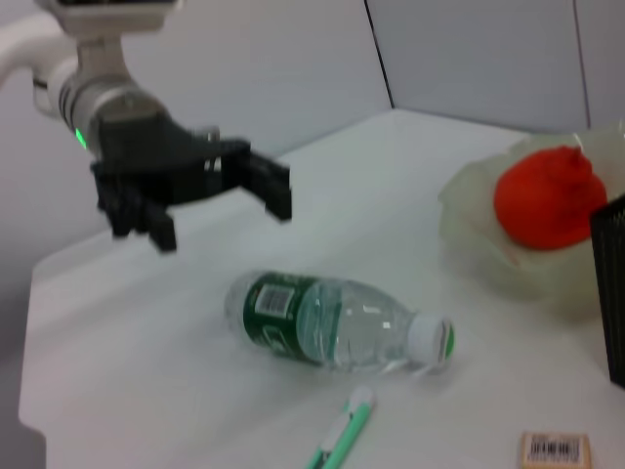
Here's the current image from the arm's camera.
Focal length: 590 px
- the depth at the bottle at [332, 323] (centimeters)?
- 38.8 cm
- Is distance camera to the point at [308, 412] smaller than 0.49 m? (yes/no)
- yes
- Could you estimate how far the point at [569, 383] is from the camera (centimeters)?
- 34.4 cm
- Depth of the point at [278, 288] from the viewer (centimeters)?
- 41.4 cm
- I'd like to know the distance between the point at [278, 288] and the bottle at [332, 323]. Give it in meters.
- 0.050 m
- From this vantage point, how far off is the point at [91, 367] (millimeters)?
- 524 mm
